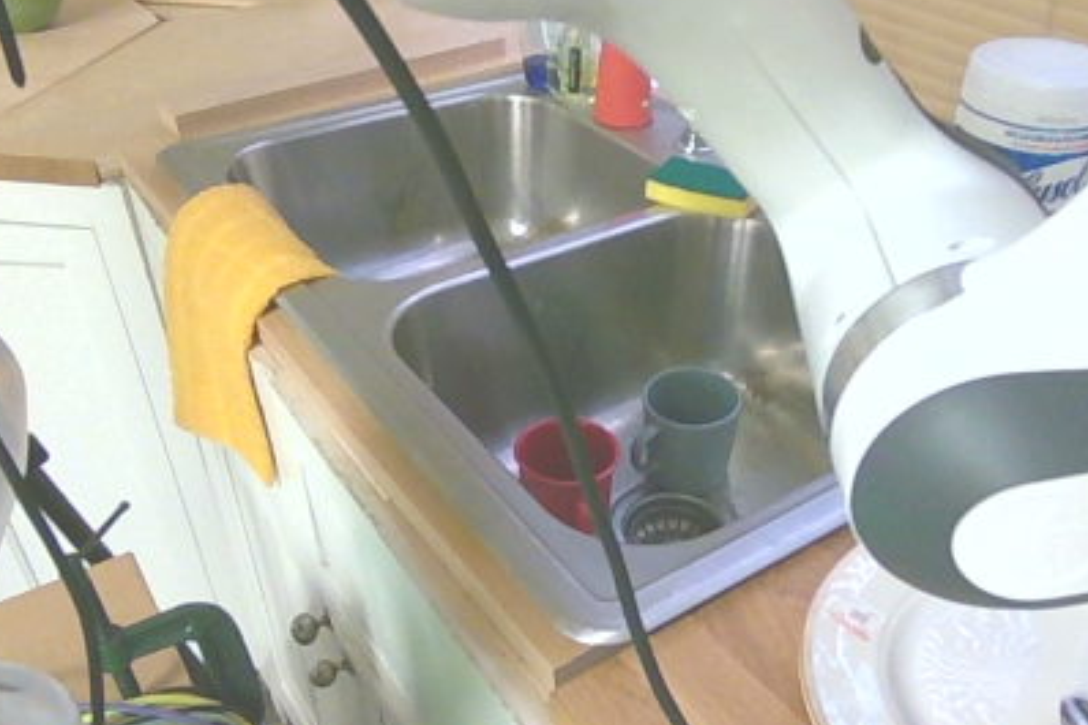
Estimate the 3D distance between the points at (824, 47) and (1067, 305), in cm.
11.4
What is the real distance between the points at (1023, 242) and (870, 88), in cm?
8.1
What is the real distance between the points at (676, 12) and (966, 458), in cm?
15.0
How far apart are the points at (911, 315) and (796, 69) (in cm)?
8.9
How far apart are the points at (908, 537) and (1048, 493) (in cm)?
3.9
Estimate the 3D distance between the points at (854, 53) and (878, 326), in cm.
9.1
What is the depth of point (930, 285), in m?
0.311
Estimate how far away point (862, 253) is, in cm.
35.0
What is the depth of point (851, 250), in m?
0.357
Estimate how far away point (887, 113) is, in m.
0.353
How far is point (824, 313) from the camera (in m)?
0.356
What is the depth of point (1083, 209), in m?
0.286
